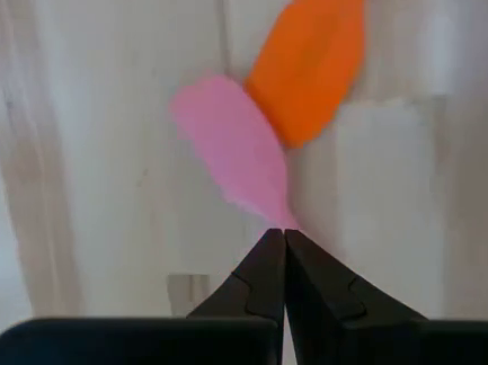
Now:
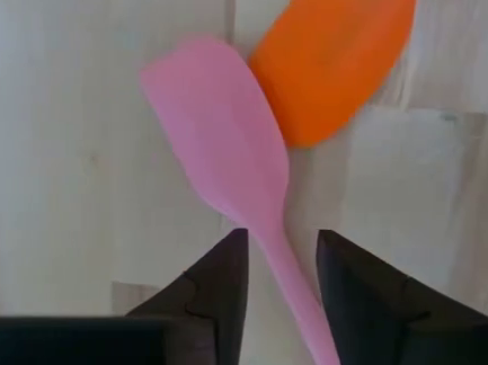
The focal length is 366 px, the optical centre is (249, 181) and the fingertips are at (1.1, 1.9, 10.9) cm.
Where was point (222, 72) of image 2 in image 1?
[224, 97]
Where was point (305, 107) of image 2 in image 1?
[293, 113]
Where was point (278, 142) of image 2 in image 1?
[276, 148]
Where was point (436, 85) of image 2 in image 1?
[397, 79]
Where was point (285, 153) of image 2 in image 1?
[283, 156]
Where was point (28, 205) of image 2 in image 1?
[101, 220]
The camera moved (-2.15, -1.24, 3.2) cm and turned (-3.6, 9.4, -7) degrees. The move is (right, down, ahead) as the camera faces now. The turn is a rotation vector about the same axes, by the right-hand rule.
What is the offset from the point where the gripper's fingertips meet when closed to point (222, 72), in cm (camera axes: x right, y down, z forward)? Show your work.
In image 1: (224, 97)
Lens distortion: small
Without the rotation = (224, 97) rotated by (3.6, -9.4, 7) degrees = (174, 64)
Disparity in x = 174 − 222 = -48 px
Pixels from centre = 174 − 249 = -75 px
Depth = (focal length × move right − pixels from centre × move ahead) ÷ disparity = (366 × (-2.15) − (-75) × 3.2) ÷ (-48) = (-786.9 − (-240)) ÷ (-48) = -546.9 ÷ (-48) = 11.4 cm
Right of the camera = (x − centre x) × depth ÷ focal length = (222 − 249) × 11.4 ÷ 366 = -0.8 cm
Down from the camera = (y − centre y) × depth ÷ focal length = (72 − 181) × 11.4 ÷ 366 = -3.4 cm
From the fingertips = (right, down, depth) − fingertips = (-0.8, -3.4, 11.4) − (1.1, 1.9, 10.9) = (-1.9, -5.3, 0.5) cm
If I closed now, would that point be between the fingertips? no
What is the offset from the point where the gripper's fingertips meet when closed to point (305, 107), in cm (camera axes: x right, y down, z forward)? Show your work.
In image 1: (293, 113)
Lens distortion: small
Without the rotation = (293, 113) rotated by (3.6, -9.4, 7) degrees = (242, 92)
Disparity in x = 242 − 305 = -63 px
Pixels from centre = 242 − 249 = -7 px
Depth = (focal length × move right − pixels from centre × move ahead) ÷ disparity = (366 × (-2.15) − (-7) × 3.2) ÷ (-63) = (-786.9 − (-22.4)) ÷ (-63) = -764.5 ÷ (-63) = 12.1 cm
Right of the camera = (x − centre x) × depth ÷ focal length = (305 − 249) × 12.1 ÷ 366 = 1.9 cm
Down from the camera = (y − centre y) × depth ÷ focal length = (107 − 181) × 12.1 ÷ 366 = -2.4 cm
From the fingertips = (right, down, depth) − fingertips = (1.9, -2.4, 12.1) − (1.1, 1.9, 10.9) = (0.8, -4.3, 1.2) cm
If I closed now, would that point be between the fingertips? no
